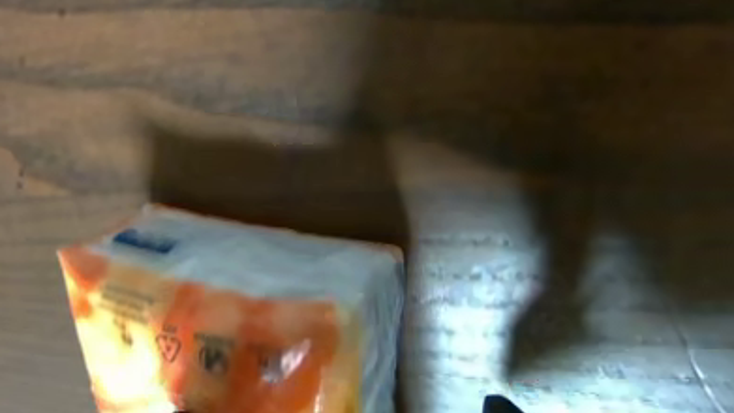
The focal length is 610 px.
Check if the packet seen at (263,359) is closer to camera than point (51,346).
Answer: Yes.
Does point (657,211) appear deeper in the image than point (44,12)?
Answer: No.
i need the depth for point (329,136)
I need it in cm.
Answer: It's 9.5 centimeters away.
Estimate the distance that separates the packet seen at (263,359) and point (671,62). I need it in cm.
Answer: 6.3 centimeters or so.
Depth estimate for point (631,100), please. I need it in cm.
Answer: 7.9 centimeters.
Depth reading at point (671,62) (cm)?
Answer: Approximately 7.6 centimeters.
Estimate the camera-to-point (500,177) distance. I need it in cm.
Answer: 8.9 centimeters or so.
